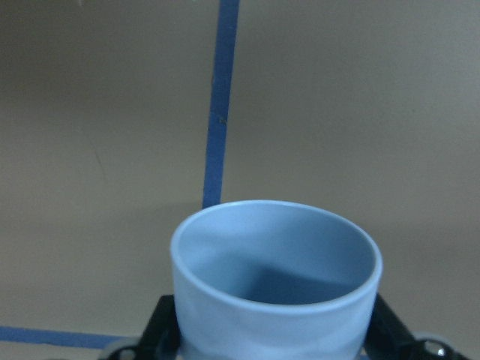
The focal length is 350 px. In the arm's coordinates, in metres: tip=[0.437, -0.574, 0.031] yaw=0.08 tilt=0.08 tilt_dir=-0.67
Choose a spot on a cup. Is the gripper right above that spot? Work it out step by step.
Cup: at (277, 277)
Spot straight below the gripper: (264, 295)
Offset right in the image ~ 0.007 m
Offset up in the image ~ 0.008 m
Image right, in the arm's axes = (cos(yaw), sin(yaw)) = (cos(0.08), sin(0.08)) = (0.997, 0.080)
Image up, in the arm's axes = (-sin(yaw), cos(yaw)) = (-0.080, 0.997)
Move = offset right * image right + offset up * image up = 0.007 * (0.997, 0.080) + 0.008 * (-0.080, 0.997) = (0.006, 0.009) m
New position = tip + move = (0.437, -0.574) + (0.006, 0.009) = (0.443, -0.565) m
Distance to move = sqrt(0.006**2 + 0.009**2) = 0.011 m
Lined up (within 0.02 m)? 0.011 < 0.02, so yes
